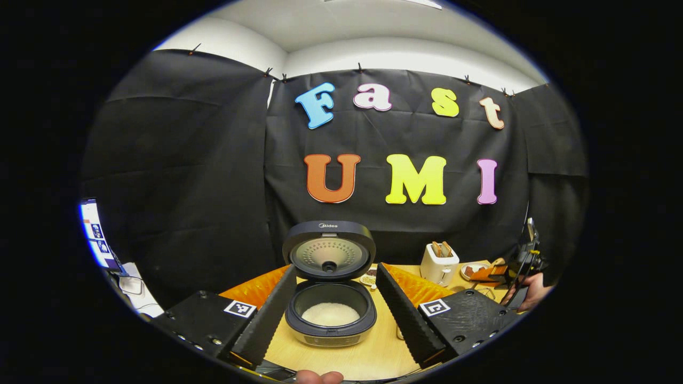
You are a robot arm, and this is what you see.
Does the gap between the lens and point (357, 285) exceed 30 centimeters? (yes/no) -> Yes
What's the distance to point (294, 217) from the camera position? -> 98.3 centimeters
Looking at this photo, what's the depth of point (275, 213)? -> 101.1 centimeters
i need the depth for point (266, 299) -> 8.0 centimeters
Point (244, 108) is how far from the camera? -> 74.3 centimeters
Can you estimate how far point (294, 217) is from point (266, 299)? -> 93.6 centimeters
